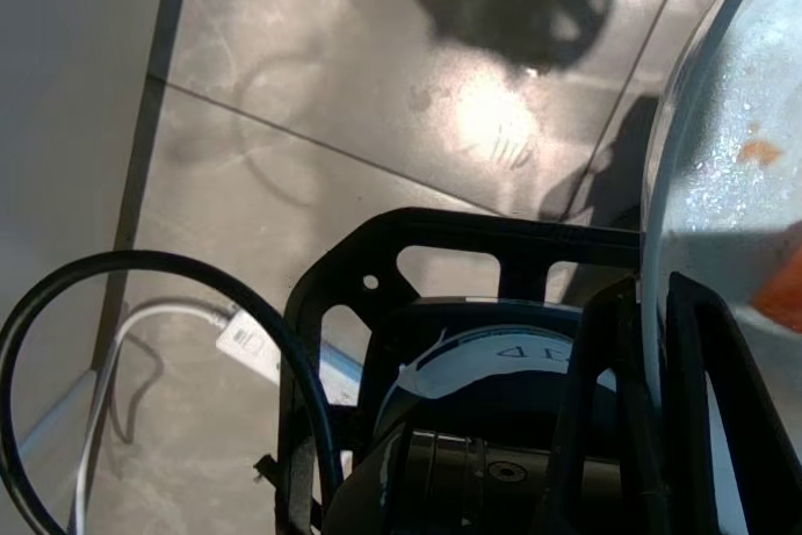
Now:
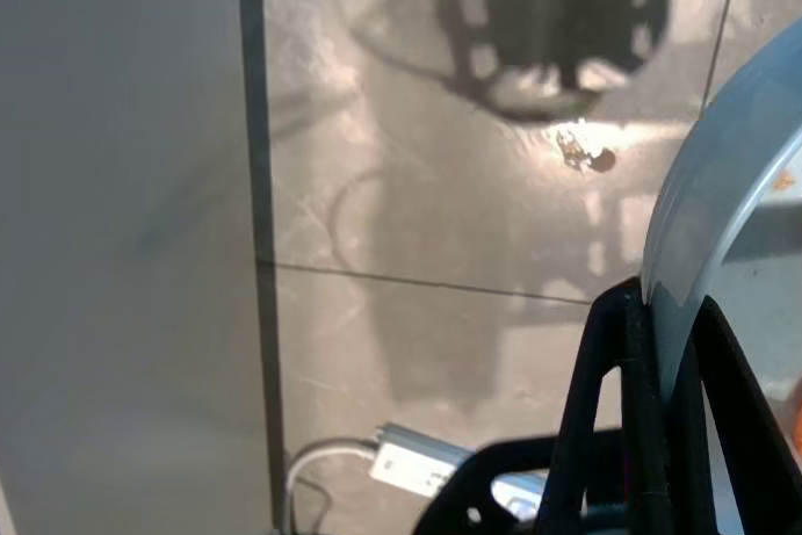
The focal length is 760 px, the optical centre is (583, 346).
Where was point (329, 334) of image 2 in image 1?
[206, 177]
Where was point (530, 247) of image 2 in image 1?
[448, 136]
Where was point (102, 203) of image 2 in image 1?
out of view
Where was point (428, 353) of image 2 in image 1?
[313, 225]
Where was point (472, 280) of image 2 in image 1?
[379, 156]
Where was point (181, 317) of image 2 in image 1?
[48, 54]
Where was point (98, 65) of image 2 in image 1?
out of view
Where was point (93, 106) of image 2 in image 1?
out of view
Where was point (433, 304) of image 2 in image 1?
[331, 172]
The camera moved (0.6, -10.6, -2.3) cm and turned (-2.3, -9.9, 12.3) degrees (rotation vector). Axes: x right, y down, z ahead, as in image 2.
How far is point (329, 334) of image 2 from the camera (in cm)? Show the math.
Same point in image 1: (206, 177)
Lens distortion: small
Corrected for the turn = (206, 177) rotated by (2.3, 9.9, -12.3) degrees = (327, 224)
Shift in y = 224 - 334 = -110 px
Pixels from centre = 224 - 346 = -122 px
Depth = (focal length * move down - pixels from centre * move ahead) / shift = (760 * (-10.6) - (-122) * (-2.3)) / (-110) = (-8056 - 280.6) / (-110) = -8336.6 / (-110) = 75.8 cm
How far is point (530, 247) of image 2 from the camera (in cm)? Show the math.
Same point in image 1: (448, 136)
Lens distortion: small
Corrected for the turn = (448, 136) rotated by (2.3, 9.9, -12.3) degrees = (535, 127)
Shift in y = 127 - 247 = -120 px
Pixels from centre = 127 - 346 = -219 px
Depth = (focal length * move down - pixels from centre * move ahead) / shift = (760 * (-10.6) - (-219) * (-2.3)) / (-120) = (-8056 - 503.7) / (-120) = -8559.7 / (-120) = 71.3 cm
